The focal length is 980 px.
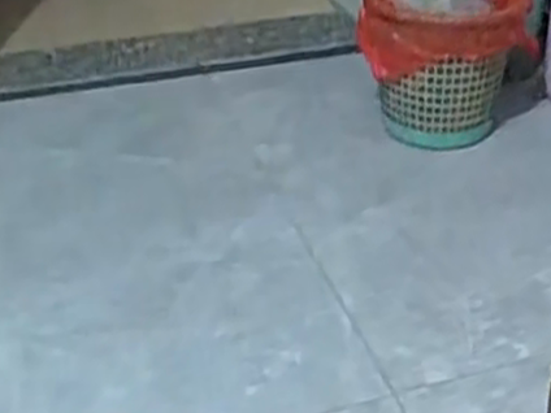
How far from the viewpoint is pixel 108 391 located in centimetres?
110.3

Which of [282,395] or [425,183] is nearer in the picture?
[282,395]

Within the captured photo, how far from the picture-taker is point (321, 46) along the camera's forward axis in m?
1.836

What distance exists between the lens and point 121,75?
5.687 ft

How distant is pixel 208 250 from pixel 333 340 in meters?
0.231

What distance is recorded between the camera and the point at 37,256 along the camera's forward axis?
129.0cm

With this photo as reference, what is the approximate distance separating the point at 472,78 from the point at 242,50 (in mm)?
525

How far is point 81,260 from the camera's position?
50.00 inches

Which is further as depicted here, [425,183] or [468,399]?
[425,183]

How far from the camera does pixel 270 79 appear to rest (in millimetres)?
1694

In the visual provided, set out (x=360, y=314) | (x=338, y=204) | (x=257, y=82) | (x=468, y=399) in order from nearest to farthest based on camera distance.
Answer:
(x=468, y=399) < (x=360, y=314) < (x=338, y=204) < (x=257, y=82)

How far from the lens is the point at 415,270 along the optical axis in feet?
4.079

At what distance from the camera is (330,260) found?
126.0cm

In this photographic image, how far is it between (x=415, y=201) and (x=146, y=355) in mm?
443

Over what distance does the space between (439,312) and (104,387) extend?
39.9 cm

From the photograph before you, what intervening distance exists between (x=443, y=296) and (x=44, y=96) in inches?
32.06

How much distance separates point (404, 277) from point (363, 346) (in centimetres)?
14.4

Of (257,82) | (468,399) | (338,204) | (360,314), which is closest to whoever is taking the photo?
(468,399)

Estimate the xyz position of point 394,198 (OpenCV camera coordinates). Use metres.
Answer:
(0.166, -0.012, 1.360)

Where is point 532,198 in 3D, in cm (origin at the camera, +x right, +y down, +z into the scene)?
(36.7, -1.2, 138.3)

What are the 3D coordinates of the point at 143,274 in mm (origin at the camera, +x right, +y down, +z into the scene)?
(-163, 85, 1241)

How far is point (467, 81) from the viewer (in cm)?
141.1
